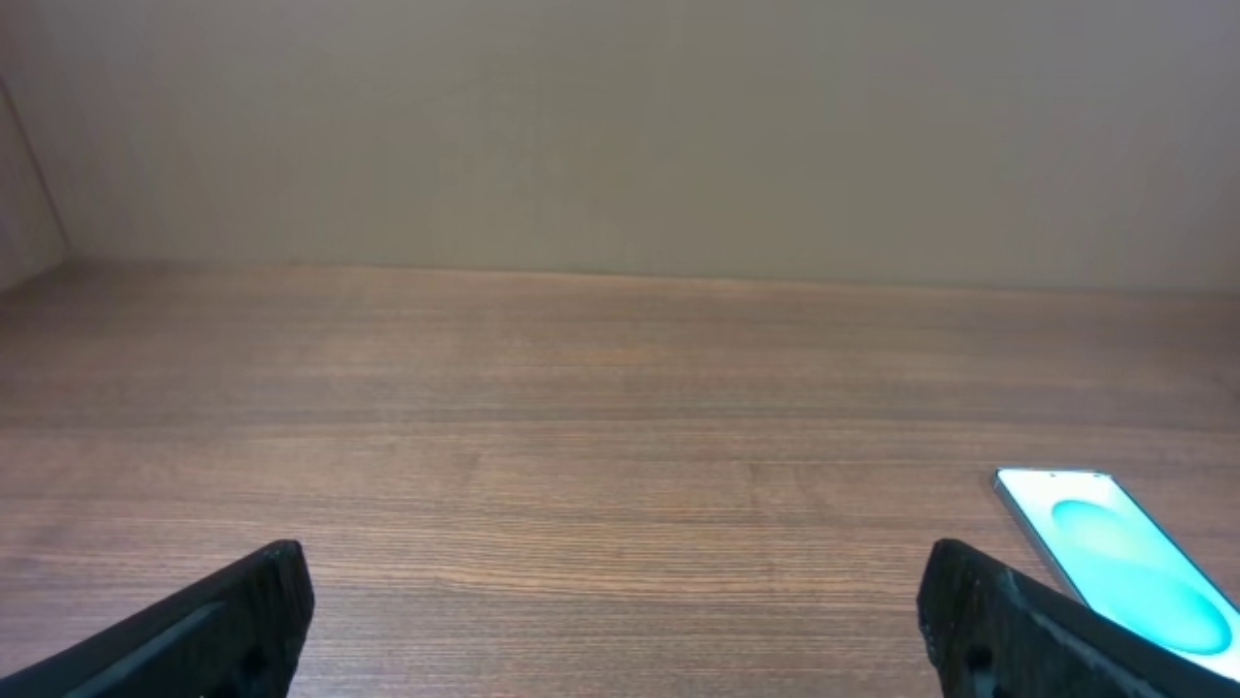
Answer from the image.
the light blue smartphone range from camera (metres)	0.326
